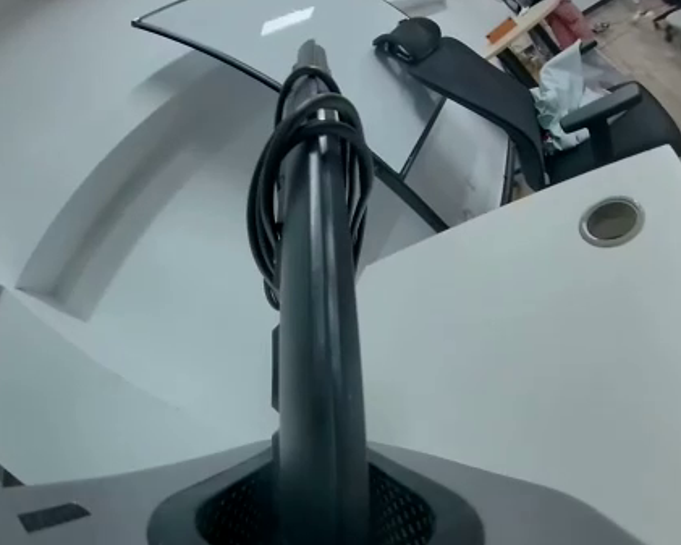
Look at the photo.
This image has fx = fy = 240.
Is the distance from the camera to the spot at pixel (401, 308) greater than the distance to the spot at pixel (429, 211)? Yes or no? no
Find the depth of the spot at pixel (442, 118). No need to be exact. 128 cm
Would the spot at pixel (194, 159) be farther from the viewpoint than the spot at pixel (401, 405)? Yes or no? yes
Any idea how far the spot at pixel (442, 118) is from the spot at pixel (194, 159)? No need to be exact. 129 cm
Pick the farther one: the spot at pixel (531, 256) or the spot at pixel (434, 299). the spot at pixel (434, 299)
